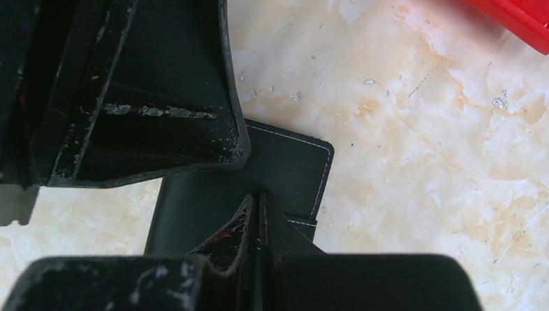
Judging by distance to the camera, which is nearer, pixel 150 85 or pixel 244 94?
pixel 150 85

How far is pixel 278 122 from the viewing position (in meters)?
0.165

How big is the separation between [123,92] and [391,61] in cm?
14.8

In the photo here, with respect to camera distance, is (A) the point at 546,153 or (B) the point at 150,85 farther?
(A) the point at 546,153

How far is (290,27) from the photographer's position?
0.532 feet

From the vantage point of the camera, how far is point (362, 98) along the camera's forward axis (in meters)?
0.172

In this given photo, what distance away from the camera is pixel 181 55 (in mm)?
85

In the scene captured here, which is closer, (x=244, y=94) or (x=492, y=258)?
(x=244, y=94)

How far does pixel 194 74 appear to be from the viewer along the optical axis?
92 millimetres

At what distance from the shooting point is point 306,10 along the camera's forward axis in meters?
0.163

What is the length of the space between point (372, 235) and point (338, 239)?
21mm

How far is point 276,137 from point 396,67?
0.272 ft

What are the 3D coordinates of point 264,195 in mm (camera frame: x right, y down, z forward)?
(-5, 18, 140)

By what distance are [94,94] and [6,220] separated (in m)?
0.029

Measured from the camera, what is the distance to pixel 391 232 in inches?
7.15

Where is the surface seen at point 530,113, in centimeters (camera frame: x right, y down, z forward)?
(16.1, -2.7, 19.2)

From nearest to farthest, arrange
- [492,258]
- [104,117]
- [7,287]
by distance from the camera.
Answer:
[104,117] < [7,287] < [492,258]

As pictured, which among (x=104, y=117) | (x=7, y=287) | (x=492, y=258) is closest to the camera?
(x=104, y=117)

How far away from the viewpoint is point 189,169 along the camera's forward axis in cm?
11.3

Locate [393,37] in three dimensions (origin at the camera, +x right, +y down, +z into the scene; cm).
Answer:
(6.7, -6.7, 17.2)

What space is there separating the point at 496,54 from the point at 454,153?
6.5 cm

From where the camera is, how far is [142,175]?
9.4 centimetres

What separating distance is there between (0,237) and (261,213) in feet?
0.445
